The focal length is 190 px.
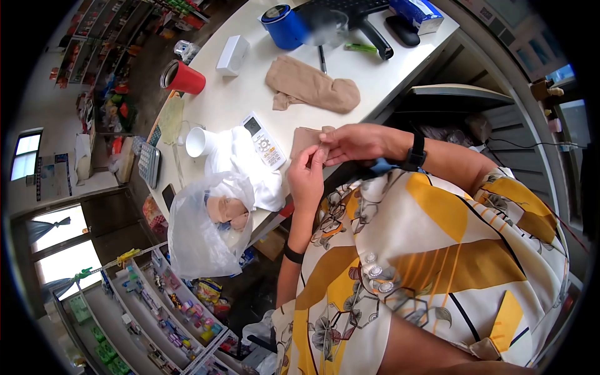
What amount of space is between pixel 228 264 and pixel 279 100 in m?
0.429

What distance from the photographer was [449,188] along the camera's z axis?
20.7cm

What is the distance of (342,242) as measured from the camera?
27.8 centimetres

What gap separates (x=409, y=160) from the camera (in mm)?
303

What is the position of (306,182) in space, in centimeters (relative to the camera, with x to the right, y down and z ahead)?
(0.8, -1.9, 34.8)

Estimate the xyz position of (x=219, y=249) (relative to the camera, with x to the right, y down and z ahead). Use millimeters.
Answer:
(-209, 144, 442)

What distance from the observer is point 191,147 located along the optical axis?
42.4 cm

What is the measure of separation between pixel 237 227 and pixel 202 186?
6.49 inches

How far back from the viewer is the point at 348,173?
150.7cm

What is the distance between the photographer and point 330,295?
0.215 metres

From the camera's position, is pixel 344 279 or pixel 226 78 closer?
pixel 344 279

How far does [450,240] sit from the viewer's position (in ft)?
0.503

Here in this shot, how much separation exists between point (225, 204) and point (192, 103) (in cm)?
37.2

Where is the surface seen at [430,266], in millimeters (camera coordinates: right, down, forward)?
(125, 71, 146)

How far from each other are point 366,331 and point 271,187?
350 millimetres

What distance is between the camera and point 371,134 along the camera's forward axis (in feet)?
1.054

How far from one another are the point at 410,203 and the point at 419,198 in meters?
0.014

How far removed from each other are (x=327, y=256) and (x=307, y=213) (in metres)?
0.109

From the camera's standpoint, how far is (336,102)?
0.393m
